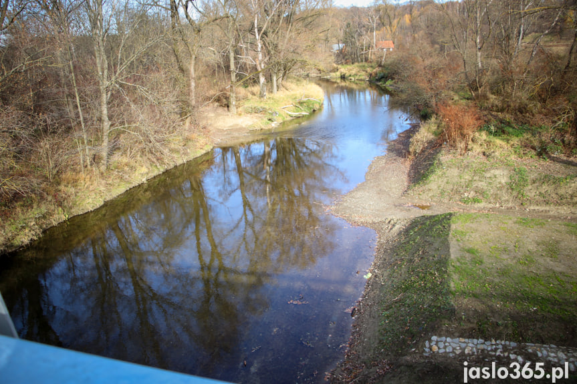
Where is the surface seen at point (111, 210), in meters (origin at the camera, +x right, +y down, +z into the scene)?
(-7.30, 0.77, 14.83)

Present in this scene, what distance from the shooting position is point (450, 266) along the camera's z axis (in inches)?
321

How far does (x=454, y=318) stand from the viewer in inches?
260

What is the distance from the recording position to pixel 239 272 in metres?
10.3

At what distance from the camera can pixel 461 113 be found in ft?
55.7

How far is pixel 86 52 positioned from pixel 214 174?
28.6ft

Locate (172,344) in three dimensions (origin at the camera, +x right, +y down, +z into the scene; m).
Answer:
(-2.52, 3.32, 7.77)

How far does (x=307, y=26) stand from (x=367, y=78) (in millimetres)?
23517

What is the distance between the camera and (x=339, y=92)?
1775 inches

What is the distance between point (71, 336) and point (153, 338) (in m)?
1.94

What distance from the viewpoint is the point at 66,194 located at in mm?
13781

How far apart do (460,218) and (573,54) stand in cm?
1216

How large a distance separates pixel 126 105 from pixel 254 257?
1132 centimetres

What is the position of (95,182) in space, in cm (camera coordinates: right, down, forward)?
(-815, -39, 1511)

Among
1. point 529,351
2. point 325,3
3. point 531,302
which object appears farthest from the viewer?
point 325,3

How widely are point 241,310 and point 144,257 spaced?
4.48m

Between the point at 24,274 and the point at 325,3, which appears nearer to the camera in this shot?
the point at 24,274

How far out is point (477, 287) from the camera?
288 inches

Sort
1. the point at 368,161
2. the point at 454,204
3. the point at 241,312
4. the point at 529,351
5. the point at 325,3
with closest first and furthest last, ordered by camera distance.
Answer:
the point at 529,351
the point at 241,312
the point at 454,204
the point at 368,161
the point at 325,3

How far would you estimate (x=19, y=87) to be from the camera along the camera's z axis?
1341cm

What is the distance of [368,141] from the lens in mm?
23516

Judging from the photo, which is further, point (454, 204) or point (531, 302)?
point (454, 204)
